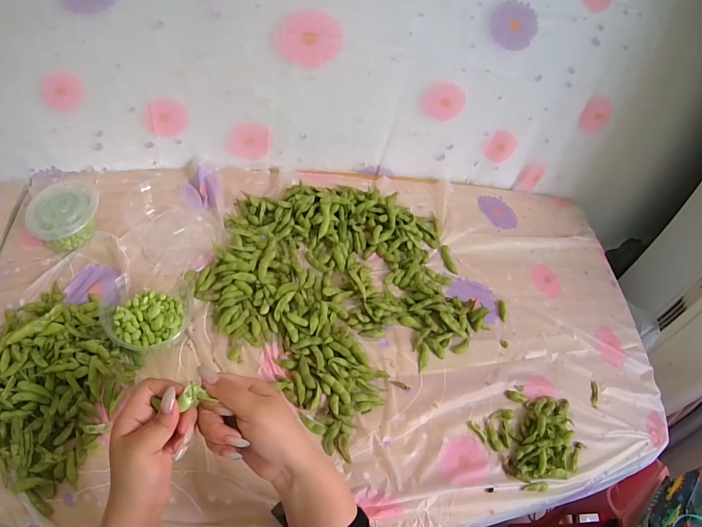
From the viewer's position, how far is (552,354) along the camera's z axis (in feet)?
2.04

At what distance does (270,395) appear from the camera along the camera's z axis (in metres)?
0.31

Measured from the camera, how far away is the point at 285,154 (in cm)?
69.8

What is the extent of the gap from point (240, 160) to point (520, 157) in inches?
22.65

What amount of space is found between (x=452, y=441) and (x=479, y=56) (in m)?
0.57

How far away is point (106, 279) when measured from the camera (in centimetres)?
50.5

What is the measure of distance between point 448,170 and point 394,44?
0.994 feet

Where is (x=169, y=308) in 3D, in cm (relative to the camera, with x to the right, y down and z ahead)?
(-22.1, 5.5, 46.9)

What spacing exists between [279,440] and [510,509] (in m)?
0.37

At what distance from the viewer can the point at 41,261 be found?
0.48 meters

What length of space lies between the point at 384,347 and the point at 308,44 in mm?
439

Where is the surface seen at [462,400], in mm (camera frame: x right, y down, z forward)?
(160, 181, 530)

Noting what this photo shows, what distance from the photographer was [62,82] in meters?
0.48

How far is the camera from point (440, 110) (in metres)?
0.68

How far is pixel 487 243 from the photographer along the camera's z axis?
0.73m

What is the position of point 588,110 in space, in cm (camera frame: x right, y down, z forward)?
(52.0, -31.9, 72.2)

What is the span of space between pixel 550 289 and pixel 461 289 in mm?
221

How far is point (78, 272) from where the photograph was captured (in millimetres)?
494
